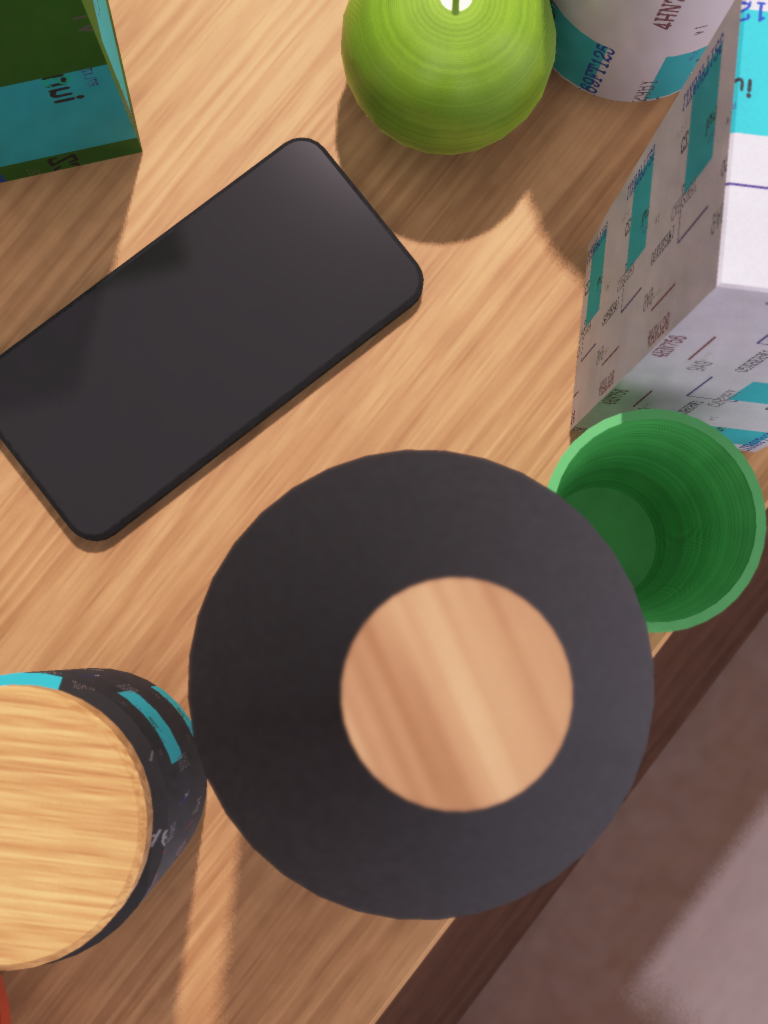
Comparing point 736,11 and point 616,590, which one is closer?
point 616,590

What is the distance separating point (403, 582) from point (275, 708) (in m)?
0.03

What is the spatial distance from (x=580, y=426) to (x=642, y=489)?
0.03 m

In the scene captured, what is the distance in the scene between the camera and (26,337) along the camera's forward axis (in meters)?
0.48

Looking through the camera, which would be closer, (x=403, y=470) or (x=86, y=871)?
(x=403, y=470)

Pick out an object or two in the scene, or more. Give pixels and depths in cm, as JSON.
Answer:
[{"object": "cup", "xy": [669, 510], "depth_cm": 46.7}, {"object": "phone", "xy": [201, 338], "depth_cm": 48.5}]

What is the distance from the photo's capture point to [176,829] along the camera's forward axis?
1.275ft

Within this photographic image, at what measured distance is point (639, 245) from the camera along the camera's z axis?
0.40 m

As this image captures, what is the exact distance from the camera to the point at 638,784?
132.3 centimetres

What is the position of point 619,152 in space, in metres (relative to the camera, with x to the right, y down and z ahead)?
(0.089, -0.136, 0.505)

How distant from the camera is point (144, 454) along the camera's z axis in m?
0.48

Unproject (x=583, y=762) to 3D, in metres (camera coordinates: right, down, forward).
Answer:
(0.033, 0.041, 0.221)

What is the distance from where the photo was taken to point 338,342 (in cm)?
48.6

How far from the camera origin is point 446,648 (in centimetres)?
17.4

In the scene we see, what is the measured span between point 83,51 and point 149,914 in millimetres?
290

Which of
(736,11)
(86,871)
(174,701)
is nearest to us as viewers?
(736,11)

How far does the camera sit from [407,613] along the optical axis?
0.17 meters

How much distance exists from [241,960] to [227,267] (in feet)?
0.81
